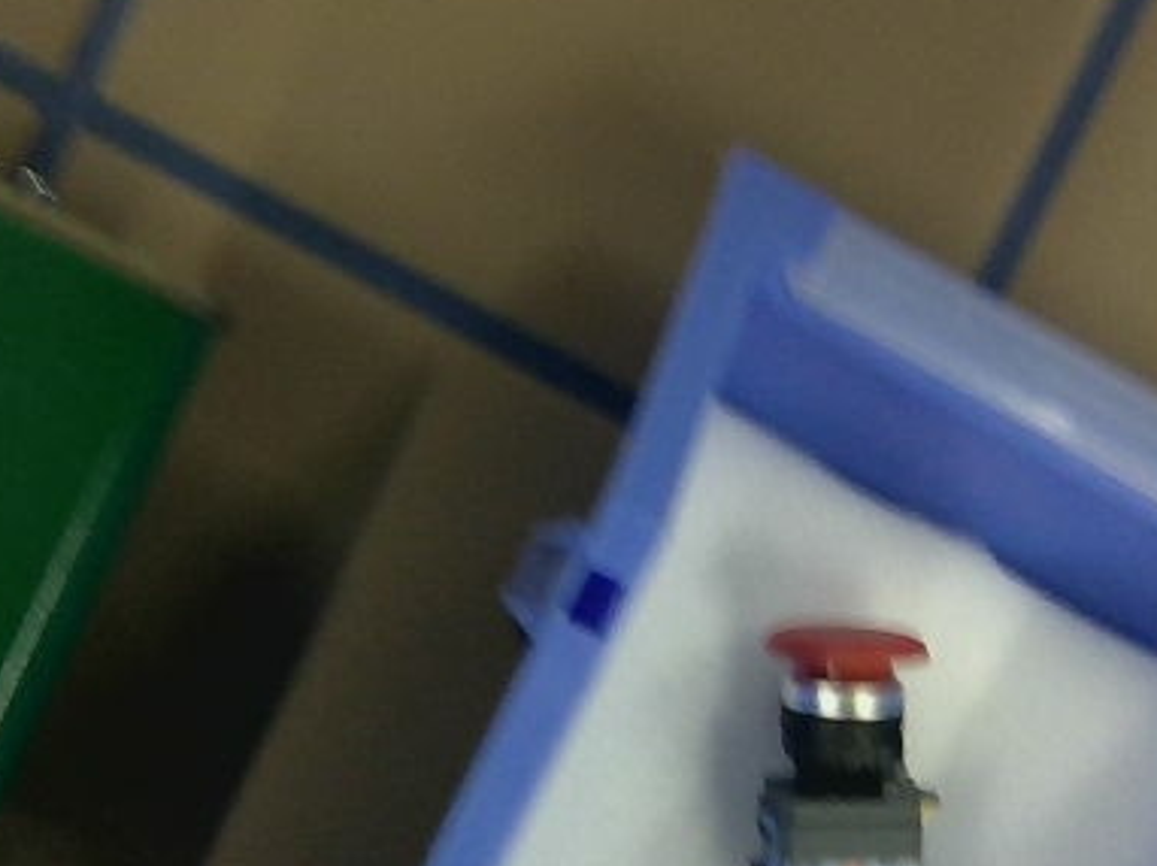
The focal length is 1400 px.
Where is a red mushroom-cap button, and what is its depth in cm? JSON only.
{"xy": [822, 649], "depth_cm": 33.5}
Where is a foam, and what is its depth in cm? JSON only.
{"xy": [1070, 746], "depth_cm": 38.0}
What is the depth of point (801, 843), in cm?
34.2
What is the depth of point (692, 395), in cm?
28.2
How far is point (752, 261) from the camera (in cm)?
31.8
